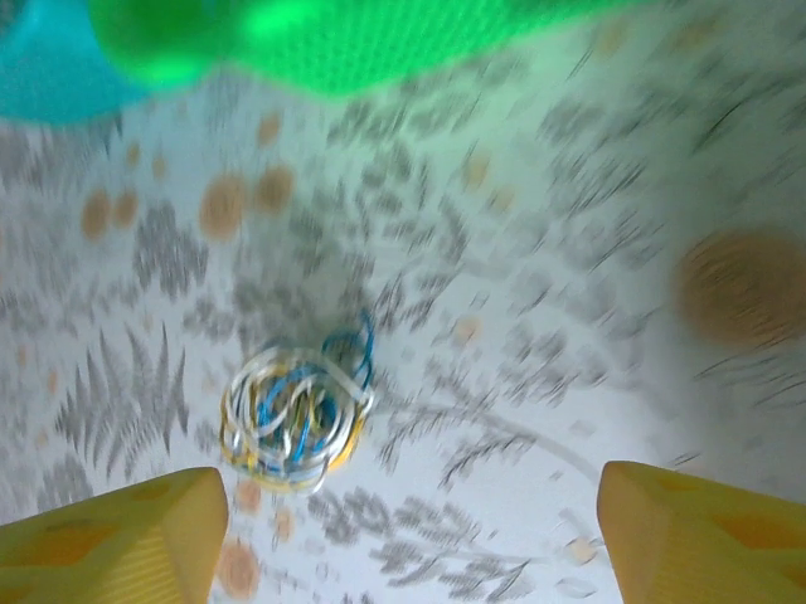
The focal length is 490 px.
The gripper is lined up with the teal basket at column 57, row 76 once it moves one hundred ninety-eight millimetres to the left and seventy-one millimetres up.
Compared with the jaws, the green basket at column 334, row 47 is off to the left.
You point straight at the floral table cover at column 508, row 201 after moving forty-one millimetres to the right and twenty-four millimetres up.
